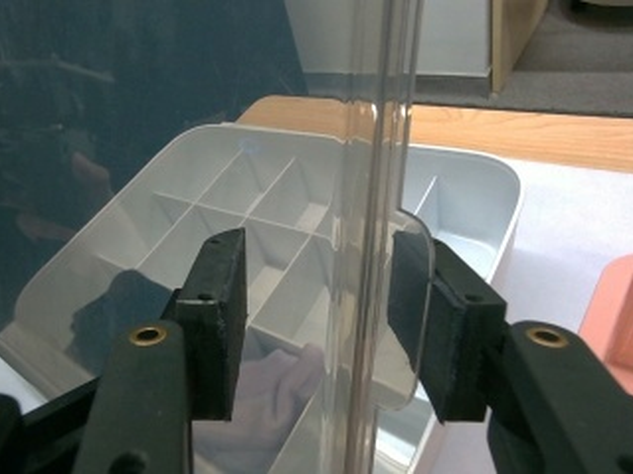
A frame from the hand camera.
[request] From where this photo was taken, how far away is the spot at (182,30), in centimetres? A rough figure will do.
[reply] 13 cm
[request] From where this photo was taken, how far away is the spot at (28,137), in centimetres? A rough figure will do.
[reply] 19 cm
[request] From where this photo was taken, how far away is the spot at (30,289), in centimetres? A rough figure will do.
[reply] 22 cm
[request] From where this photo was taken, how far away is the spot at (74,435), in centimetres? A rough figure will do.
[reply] 6 cm
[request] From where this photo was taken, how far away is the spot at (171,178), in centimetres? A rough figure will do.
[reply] 16 cm
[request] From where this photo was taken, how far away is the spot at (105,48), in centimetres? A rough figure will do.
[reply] 15 cm
